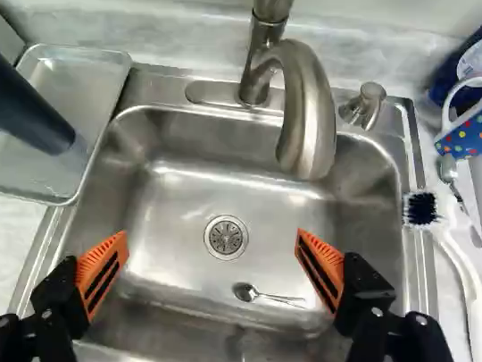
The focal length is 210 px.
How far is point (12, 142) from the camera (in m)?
0.400
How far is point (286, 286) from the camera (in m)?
0.503
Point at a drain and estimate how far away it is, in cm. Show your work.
Pixel: (227, 239)
Edge pixels: (225, 215), (225, 260)
Apparent size = 260 - 215 = 45 px
Real size: about 11.1 cm
Depth = focal length * real size / apparent size = 210 * 11.1 / 45 = 51.8 cm
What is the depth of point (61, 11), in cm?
39.6
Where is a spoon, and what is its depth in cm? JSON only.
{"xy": [246, 292], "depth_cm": 50.2}
